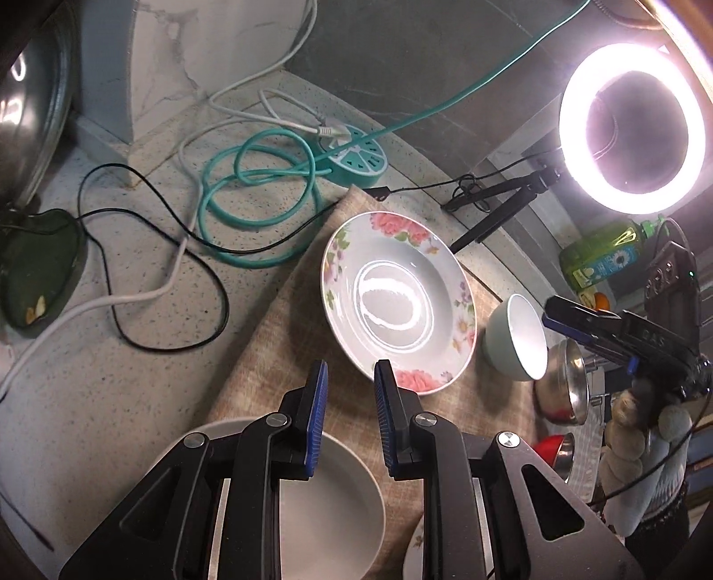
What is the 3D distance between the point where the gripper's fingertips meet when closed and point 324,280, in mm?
88

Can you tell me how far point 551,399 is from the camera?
291 millimetres

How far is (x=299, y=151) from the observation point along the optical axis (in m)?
0.333

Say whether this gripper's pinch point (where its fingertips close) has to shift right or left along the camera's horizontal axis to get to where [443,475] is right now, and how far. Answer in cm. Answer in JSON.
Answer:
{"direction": "right", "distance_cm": 2.2}

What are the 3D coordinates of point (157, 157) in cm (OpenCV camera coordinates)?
(-21.5, -15.2, 21.9)

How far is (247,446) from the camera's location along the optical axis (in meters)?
0.064

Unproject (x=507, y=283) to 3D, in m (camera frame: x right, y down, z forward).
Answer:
(0.299, -0.022, 0.462)

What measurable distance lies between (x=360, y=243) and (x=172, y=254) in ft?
0.587

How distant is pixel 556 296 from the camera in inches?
6.60

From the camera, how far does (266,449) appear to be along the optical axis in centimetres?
6.4

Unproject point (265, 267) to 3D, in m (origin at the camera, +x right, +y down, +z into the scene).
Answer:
(-0.082, -0.027, 0.252)

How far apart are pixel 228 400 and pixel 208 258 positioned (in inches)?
5.26

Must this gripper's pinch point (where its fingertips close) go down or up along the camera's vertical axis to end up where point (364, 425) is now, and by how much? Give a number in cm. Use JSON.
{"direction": "down", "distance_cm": 7.4}

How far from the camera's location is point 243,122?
309 millimetres

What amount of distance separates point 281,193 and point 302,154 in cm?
8.4

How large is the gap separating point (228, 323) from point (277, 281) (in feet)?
0.204

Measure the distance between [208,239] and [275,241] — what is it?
0.227ft

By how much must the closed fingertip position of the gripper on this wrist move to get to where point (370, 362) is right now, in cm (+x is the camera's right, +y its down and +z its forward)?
(1.5, 1.8, 7.7)

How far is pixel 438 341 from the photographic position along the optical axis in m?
0.265

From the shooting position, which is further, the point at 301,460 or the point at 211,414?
the point at 211,414

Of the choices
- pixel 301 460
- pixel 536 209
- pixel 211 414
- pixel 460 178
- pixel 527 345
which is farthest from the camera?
pixel 536 209

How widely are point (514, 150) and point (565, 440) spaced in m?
0.506

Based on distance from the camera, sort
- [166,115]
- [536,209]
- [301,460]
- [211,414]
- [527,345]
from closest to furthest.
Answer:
[301,460] → [211,414] → [166,115] → [527,345] → [536,209]

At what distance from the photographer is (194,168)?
0.824ft

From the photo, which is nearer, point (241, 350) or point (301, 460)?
point (301, 460)

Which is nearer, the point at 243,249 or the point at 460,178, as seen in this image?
the point at 243,249

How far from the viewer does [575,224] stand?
1.493ft
